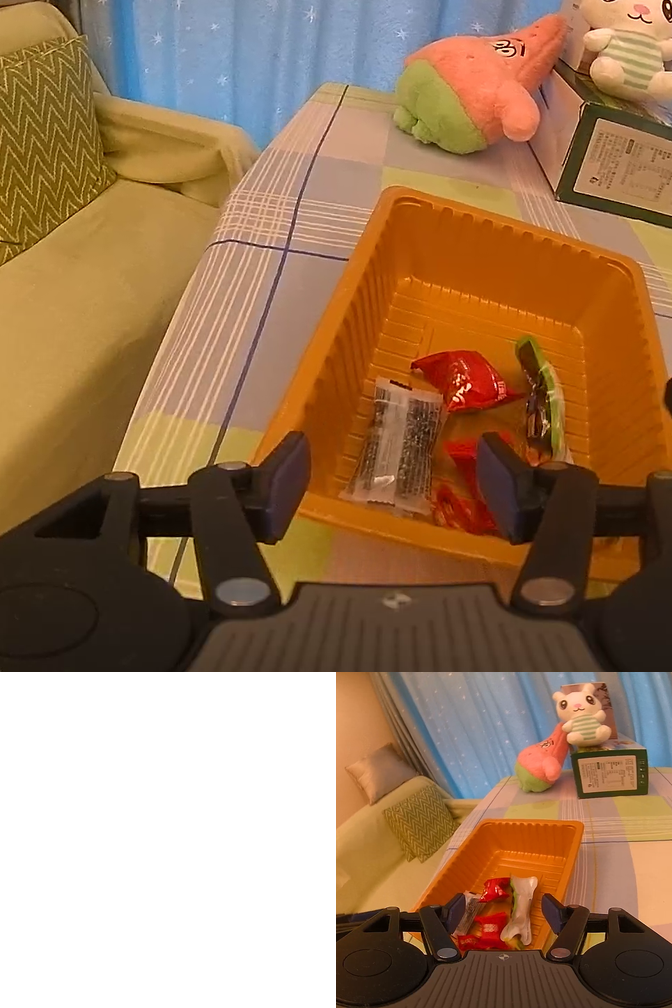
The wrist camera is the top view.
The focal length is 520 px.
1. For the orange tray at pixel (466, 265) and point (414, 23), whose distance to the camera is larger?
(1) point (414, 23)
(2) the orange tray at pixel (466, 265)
1
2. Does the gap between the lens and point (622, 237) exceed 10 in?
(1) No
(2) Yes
2
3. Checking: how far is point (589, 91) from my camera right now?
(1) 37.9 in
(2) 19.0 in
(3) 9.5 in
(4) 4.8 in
2
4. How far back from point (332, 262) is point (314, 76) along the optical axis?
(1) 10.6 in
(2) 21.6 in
2
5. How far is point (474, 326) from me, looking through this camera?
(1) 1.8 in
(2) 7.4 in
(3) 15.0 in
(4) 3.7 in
3
